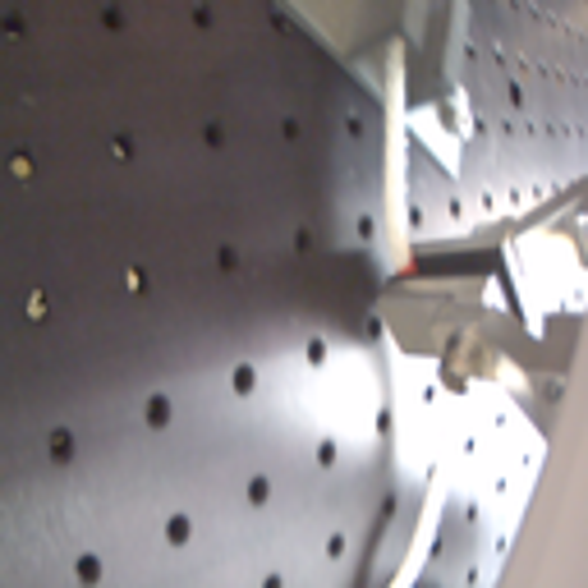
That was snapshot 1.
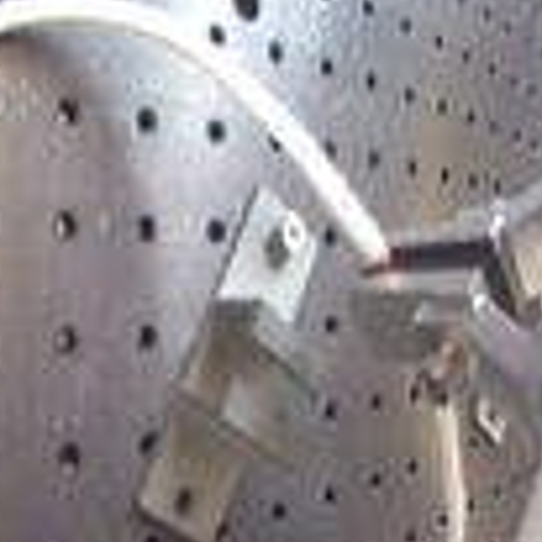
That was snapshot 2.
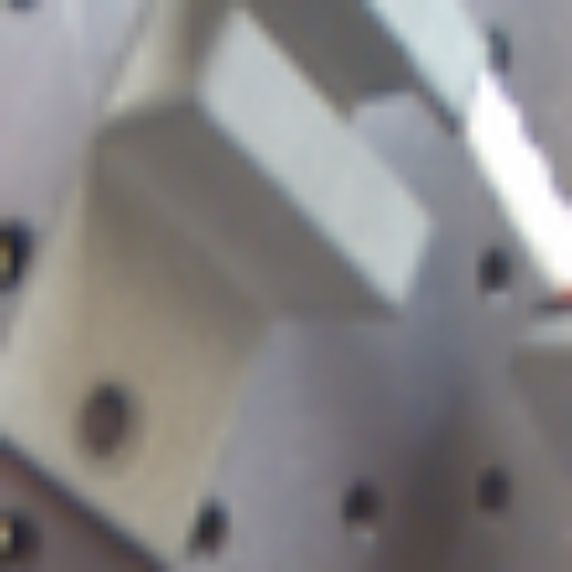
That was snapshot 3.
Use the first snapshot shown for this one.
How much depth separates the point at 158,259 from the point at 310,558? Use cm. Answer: ~2.8 cm
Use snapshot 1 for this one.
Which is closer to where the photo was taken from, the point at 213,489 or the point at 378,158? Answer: The point at 213,489
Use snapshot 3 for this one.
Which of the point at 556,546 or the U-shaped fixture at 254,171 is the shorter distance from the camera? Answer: The U-shaped fixture at 254,171
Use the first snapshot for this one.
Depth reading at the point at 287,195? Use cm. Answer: ~13.3 cm
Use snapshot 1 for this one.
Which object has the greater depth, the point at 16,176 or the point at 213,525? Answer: The point at 213,525
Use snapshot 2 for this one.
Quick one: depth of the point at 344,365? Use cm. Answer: ~20.5 cm
